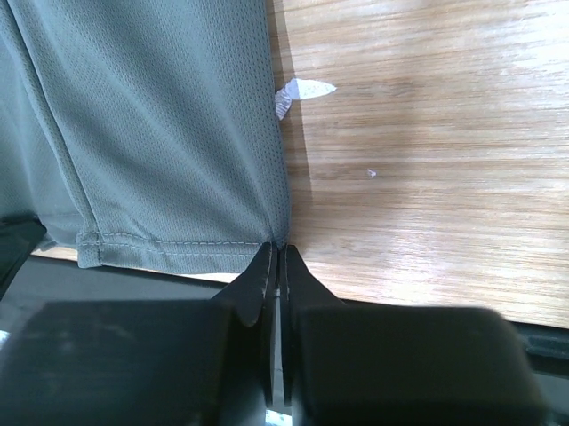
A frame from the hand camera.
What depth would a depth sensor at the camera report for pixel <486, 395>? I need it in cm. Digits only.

2.9

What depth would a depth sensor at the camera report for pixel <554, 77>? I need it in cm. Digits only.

8.9

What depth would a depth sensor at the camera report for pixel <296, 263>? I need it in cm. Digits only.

12.0

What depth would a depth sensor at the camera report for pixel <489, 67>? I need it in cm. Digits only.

9.2

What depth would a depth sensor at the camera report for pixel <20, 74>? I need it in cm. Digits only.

15.0

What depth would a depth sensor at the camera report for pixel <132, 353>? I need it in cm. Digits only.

3.2

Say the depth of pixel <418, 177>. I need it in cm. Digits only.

11.6

